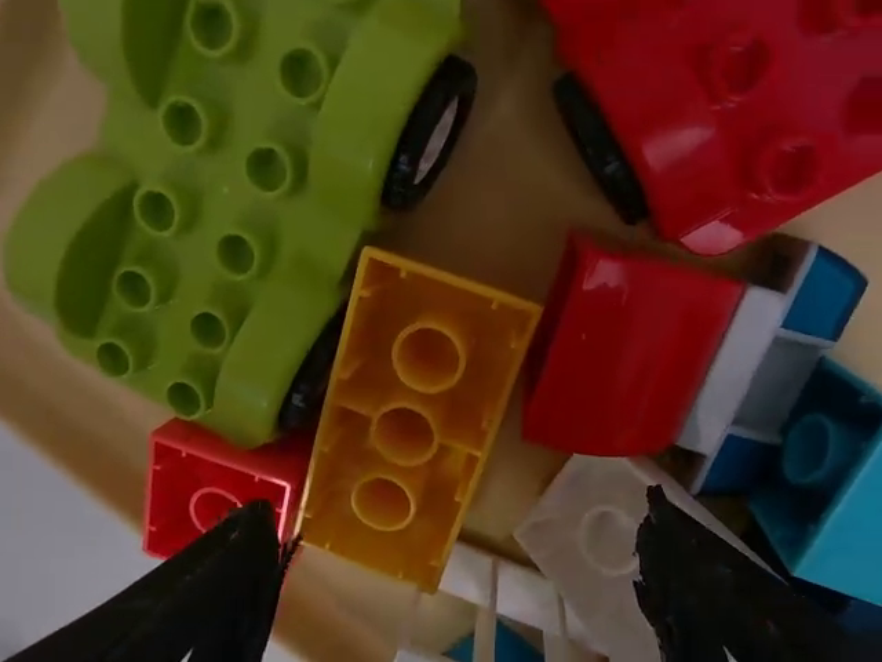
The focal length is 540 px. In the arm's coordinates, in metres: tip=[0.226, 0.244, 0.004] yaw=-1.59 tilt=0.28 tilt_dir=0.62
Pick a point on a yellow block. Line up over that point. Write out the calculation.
Yellow block: at (407, 432)
Spot straight below the gripper: (462, 507)
Error right in the image ≈ -0.011 m
Error up in the image ≈ 0.014 m
Image right, in the arm's axes = (cos(yaw), sin(yaw)) = (cos(-1.59), sin(-1.59)) = (-0.019, -1.000)
Image up, in the arm's axes = (-sin(yaw), cos(yaw)) = (1.000, -0.019)
Move = error right * image right + error up * image up = -0.011 * (-0.019, -1.000) + 0.014 * (1.000, -0.019) = (0.014, 0.011) m
Goal = tip + move = (0.226, 0.244) + (0.014, 0.011) = (0.240, 0.255) m
Length of the move = sqrt(0.014^2 + 0.011^2) = 0.018 m
Lined up before moving (within 0.02 m)? 0.018 < 0.02, so yes
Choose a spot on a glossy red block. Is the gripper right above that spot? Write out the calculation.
Glossy red block: at (627, 346)
Spot straight below the gripper: (462, 507)
Error right in the image ≈ 0.028 m
Error up in the image ≈ 0.033 m
Image right, in the arm's axes = (cos(yaw), sin(yaw)) = (cos(-1.59), sin(-1.59)) = (-0.019, -1.000)
Image up, in the arm's axes = (-sin(yaw), cos(yaw)) = (1.000, -0.019)
Move = error right * image right + error up * image up = 0.028 * (-0.019, -1.000) + 0.033 * (1.000, -0.019) = (0.032, -0.029) m
Goal = tip + move = (0.226, 0.244) + (0.032, -0.029) = (0.258, 0.215) m
Length of the move = sqrt(0.032^2 + (-0.029)^2) = 0.043 m
Lined up (within 0.02 m)? 0.043 >= 0.02, so no
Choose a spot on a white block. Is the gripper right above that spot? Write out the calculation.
White block: at (593, 539)
Spot straight below the gripper: (462, 507)
Error right in the image ≈ 0.025 m
Error up in the image ≈ -0.009 m
Image right, in the arm's axes = (cos(yaw), sin(yaw)) = (cos(-1.59), sin(-1.59)) = (-0.019, -1.000)
Image up, in the arm's axes = (-sin(yaw), cos(yaw)) = (1.000, -0.019)
Move = error right * image right + error up * image up = 0.025 * (-0.019, -1.000) + (-0.009) * (1.000, -0.019) = (-0.009, -0.025) m
Goal = tip + move = (0.226, 0.244) + (-0.009, -0.025) = (0.217, 0.219) m
Length of the move = sqrt((-0.009)^2 + (-0.025)^2) = 0.027 m
Lined up (within 0.02 m)? 0.027 >= 0.02, so no
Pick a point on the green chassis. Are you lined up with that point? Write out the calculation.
Green chassis: at (236, 207)
Spot straight below the gripper: (462, 507)
Error right in the image ≈ -0.043 m
Error up in the image ≈ 0.056 m
Image right, in the arm's axes = (cos(yaw), sin(yaw)) = (cos(-1.59), sin(-1.59)) = (-0.019, -1.000)
Image up, in the arm's axes = (-sin(yaw), cos(yaw)) = (1.000, -0.019)
Move = error right * image right + error up * image up = -0.043 * (-0.019, -1.000) + 0.056 * (1.000, -0.019) = (0.057, 0.042) m
Goal = tip + move = (0.226, 0.244) + (0.057, 0.042) = (0.283, 0.286) m
Length of the move = sqrt(0.057^2 + 0.042^2) = 0.071 m
Lined up (within 0.02 m)? 0.071 >= 0.02, so no
